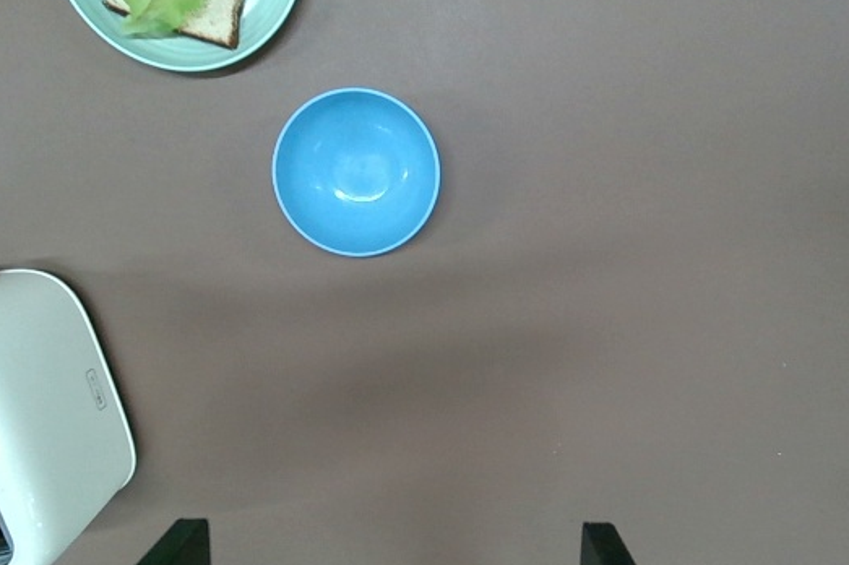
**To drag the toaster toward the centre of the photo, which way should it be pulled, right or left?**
Right.

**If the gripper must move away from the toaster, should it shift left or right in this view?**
Right.

